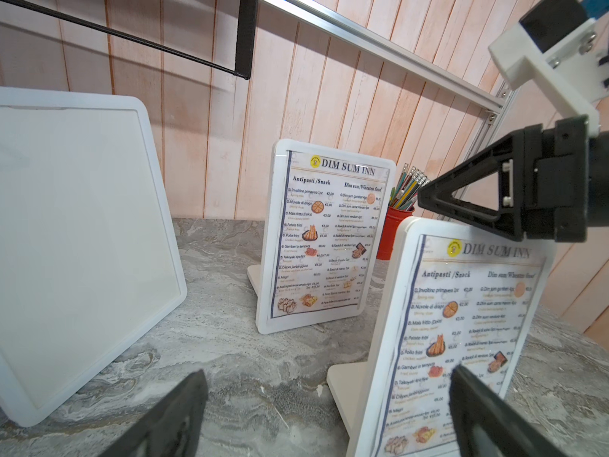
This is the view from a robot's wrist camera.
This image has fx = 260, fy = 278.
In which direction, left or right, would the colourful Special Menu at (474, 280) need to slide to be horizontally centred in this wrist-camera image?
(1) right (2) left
2
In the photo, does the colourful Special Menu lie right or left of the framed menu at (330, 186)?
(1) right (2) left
1
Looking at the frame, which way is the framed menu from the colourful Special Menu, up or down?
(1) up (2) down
1
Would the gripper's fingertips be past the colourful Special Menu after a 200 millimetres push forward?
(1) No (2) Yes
2
